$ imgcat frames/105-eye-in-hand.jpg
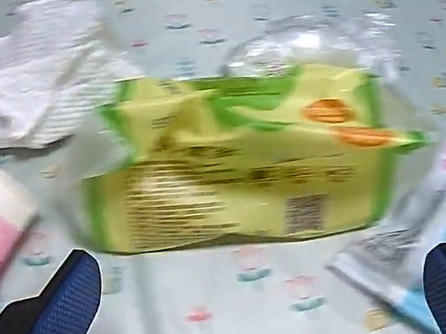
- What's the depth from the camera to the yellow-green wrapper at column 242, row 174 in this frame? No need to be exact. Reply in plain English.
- The yellow-green wrapper at column 242, row 174 appears at a camera distance of 22 centimetres.
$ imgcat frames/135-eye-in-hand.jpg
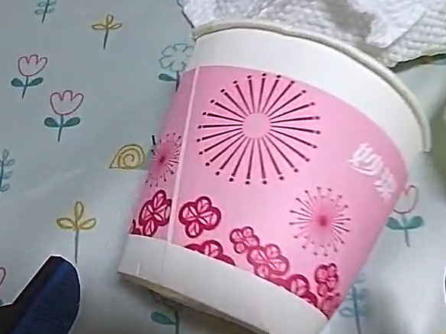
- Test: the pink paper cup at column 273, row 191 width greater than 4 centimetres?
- Yes
